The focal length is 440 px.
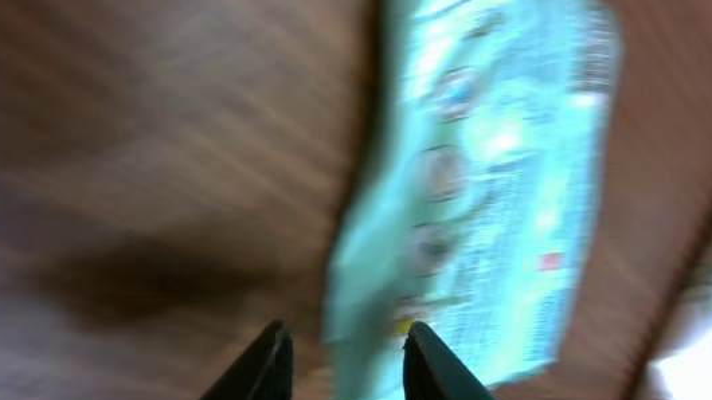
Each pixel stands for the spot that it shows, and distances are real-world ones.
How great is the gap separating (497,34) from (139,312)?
111mm

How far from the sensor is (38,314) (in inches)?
3.49

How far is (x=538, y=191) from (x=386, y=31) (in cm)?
6.6

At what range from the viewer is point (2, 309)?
8.5 cm

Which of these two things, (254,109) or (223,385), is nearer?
(223,385)

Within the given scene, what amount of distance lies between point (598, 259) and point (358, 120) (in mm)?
164

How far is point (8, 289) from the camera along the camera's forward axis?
8.4 cm

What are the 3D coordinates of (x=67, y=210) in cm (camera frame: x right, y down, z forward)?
(-5.8, 0.2, 8.6)

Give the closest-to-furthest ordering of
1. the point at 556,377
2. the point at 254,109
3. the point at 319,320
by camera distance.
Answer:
1. the point at 254,109
2. the point at 319,320
3. the point at 556,377

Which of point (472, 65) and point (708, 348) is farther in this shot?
point (708, 348)

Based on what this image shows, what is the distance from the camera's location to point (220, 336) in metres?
0.114

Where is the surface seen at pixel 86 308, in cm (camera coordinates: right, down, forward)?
(-5.8, 2.3, 9.3)

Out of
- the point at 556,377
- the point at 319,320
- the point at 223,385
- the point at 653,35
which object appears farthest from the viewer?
the point at 556,377

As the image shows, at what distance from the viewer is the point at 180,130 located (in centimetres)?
9.4

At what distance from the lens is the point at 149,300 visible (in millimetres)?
100

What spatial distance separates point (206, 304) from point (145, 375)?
22 mm

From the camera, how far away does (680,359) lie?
249 mm

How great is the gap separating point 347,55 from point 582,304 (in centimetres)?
18.4

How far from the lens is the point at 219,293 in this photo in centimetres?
11.0

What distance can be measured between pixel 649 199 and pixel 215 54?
0.765ft

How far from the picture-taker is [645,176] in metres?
0.222

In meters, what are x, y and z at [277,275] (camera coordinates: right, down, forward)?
(-0.021, 0.020, 0.118)
